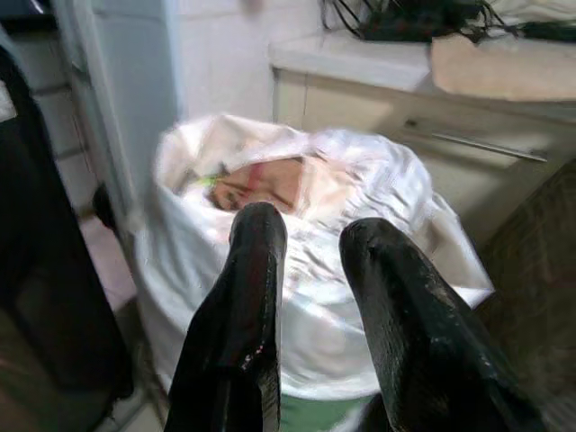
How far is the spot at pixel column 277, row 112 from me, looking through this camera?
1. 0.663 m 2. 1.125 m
1
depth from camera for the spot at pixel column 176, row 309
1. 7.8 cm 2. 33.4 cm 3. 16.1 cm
2
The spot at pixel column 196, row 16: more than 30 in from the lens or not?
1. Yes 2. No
2
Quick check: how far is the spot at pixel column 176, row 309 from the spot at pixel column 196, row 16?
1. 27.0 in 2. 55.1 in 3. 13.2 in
3
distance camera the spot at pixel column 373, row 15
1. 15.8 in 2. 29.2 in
2
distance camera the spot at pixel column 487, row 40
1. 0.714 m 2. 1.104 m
1
